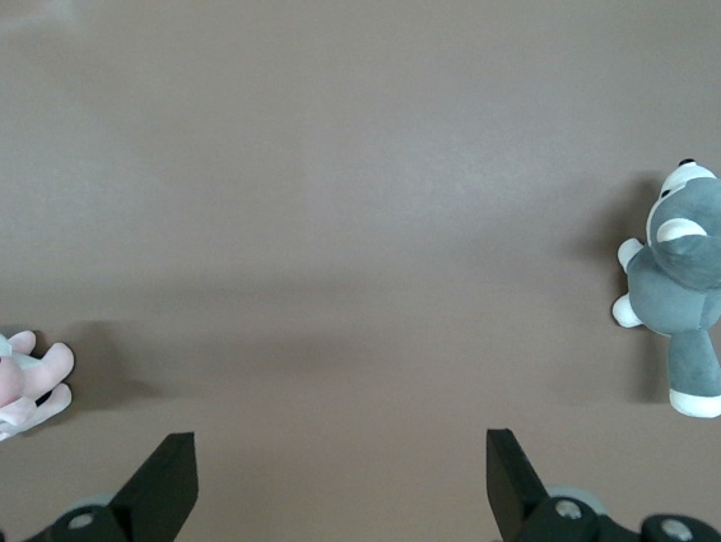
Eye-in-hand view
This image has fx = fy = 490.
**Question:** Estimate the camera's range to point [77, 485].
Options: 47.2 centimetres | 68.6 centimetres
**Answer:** 68.6 centimetres

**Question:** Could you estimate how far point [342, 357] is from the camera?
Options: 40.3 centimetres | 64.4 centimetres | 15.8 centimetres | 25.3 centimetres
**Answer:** 64.4 centimetres

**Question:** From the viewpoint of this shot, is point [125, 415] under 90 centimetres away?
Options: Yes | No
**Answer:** Yes

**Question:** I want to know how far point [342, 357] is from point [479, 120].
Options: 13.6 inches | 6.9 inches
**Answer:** 13.6 inches

